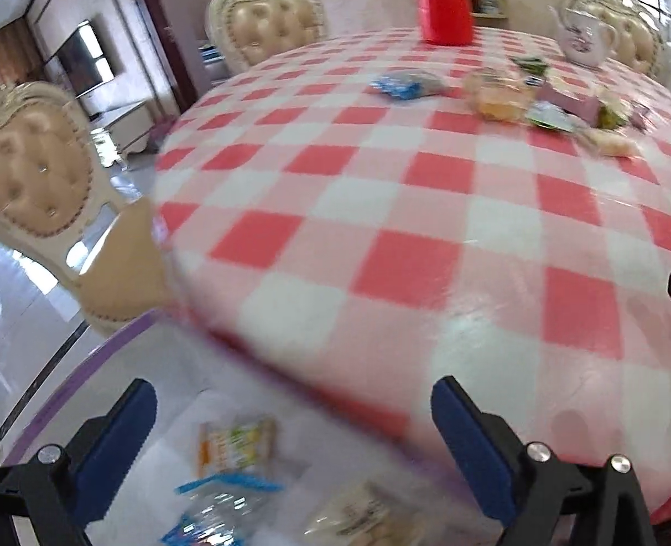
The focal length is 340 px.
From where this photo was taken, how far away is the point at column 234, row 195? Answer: 28.9 cm
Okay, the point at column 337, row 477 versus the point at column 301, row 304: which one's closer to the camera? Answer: the point at column 301, row 304
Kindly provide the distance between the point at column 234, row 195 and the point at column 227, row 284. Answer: 11.0 cm
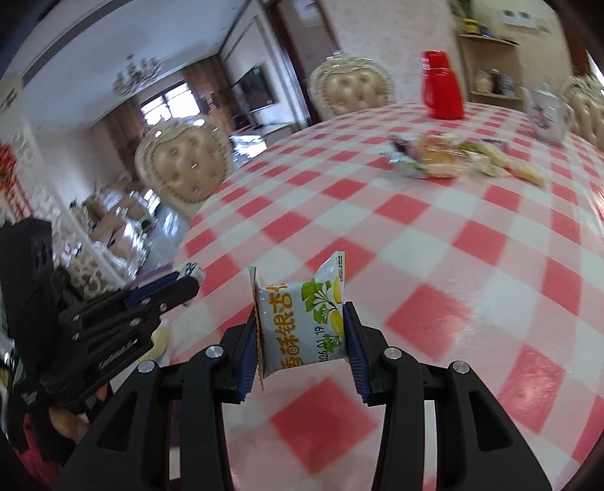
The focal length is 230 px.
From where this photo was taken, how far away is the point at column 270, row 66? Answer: 239.8 cm
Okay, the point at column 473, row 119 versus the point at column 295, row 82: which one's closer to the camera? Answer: the point at column 473, row 119
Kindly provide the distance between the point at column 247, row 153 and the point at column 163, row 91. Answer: 269.7 cm
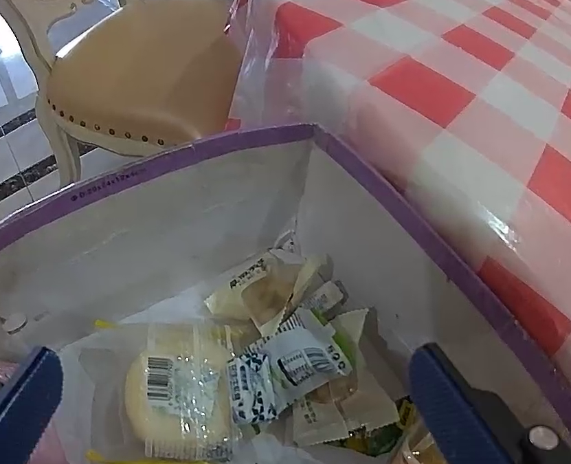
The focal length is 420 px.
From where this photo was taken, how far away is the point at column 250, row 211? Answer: 27.4 cm
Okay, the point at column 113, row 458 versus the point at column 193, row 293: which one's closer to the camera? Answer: the point at column 113, row 458
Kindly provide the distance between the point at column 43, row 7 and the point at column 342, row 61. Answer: 76.3 cm
